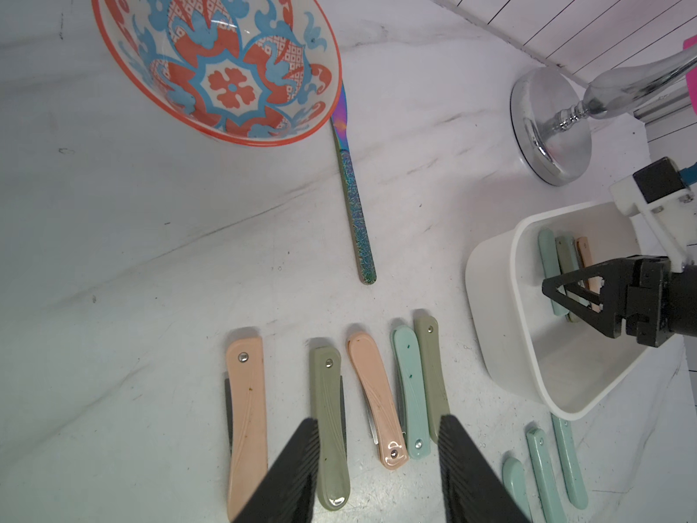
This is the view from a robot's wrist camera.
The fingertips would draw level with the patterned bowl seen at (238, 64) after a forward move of 17.8 centimetres.
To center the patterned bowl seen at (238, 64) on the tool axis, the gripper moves 9.0 centimetres to the left and 11.2 centimetres up.
